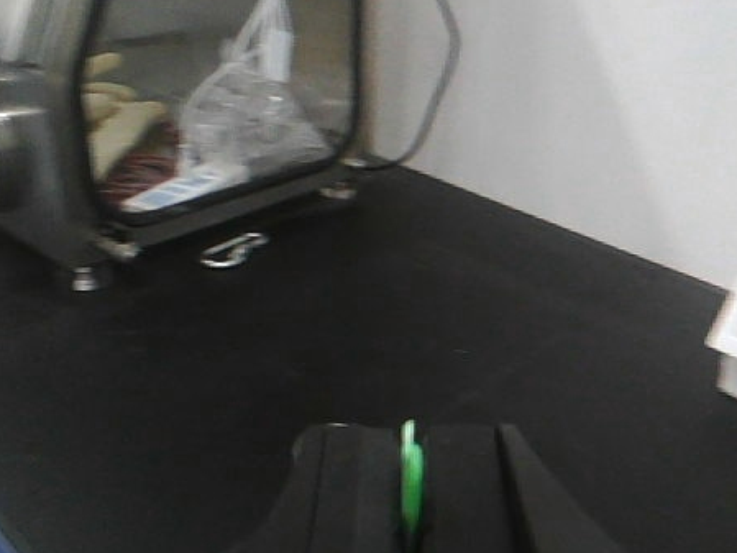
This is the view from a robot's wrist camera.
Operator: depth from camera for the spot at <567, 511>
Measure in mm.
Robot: Roughly 95 mm from the viewpoint.
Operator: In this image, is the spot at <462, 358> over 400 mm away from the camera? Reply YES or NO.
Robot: YES
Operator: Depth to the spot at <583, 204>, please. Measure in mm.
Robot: Its depth is about 1026 mm.
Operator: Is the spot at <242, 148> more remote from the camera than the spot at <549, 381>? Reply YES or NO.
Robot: YES
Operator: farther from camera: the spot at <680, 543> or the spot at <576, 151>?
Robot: The spot at <576, 151> sits farther back.
